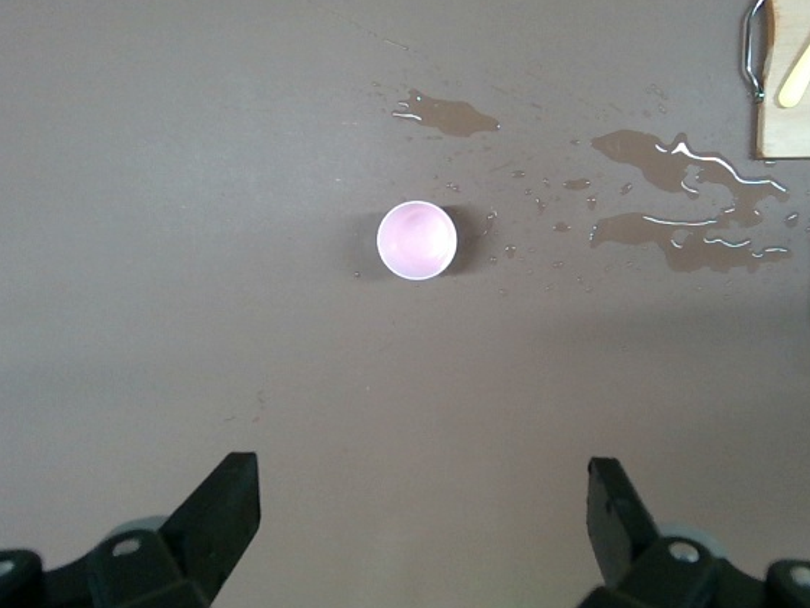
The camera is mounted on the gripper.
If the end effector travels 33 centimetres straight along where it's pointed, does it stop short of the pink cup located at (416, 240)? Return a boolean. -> true
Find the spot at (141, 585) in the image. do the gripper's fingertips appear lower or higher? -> In the image, the gripper's fingertips appear higher than the spot at (141, 585).
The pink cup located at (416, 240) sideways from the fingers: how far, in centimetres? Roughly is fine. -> Measured sideways from the fingers, the position of the pink cup located at (416, 240) is 4 centimetres left.
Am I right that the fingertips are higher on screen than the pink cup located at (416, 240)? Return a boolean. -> False.
